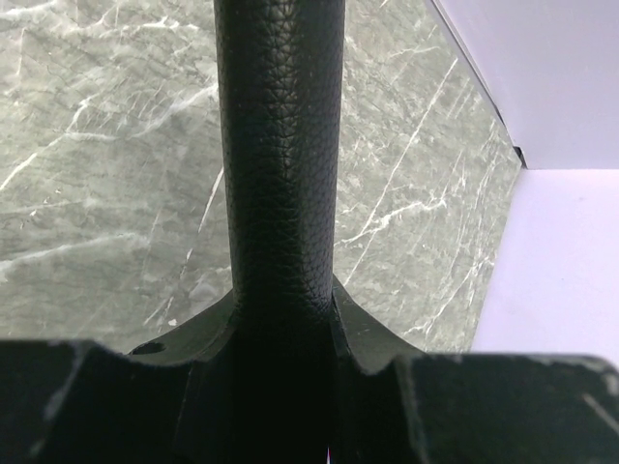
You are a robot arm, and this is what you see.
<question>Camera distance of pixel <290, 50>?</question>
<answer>0.077 meters.</answer>
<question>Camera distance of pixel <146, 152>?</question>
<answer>0.274 meters.</answer>
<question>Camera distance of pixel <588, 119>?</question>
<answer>0.604 meters.</answer>
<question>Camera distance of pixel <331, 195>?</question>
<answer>0.094 meters.</answer>
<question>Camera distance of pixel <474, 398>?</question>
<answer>0.031 meters.</answer>
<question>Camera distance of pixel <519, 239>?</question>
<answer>0.749 meters.</answer>
